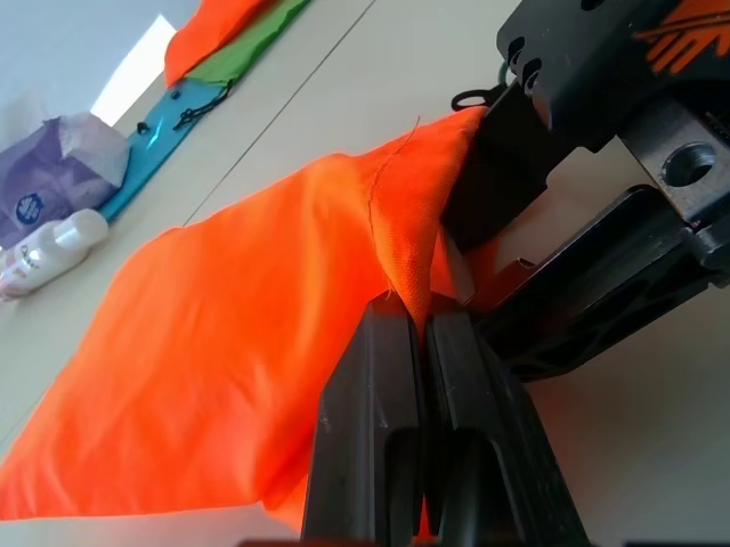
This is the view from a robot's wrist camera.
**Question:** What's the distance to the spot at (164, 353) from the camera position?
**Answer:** Approximately 15.0 cm.

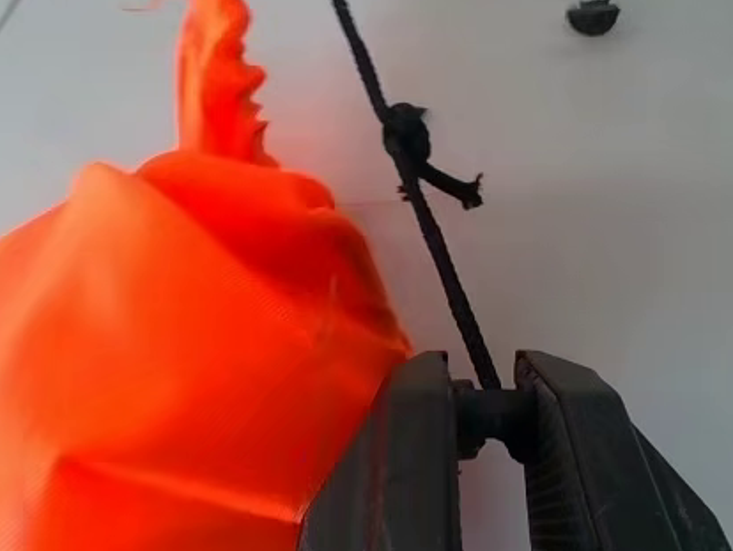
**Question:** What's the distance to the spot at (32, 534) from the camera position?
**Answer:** Approximately 8.7 cm.

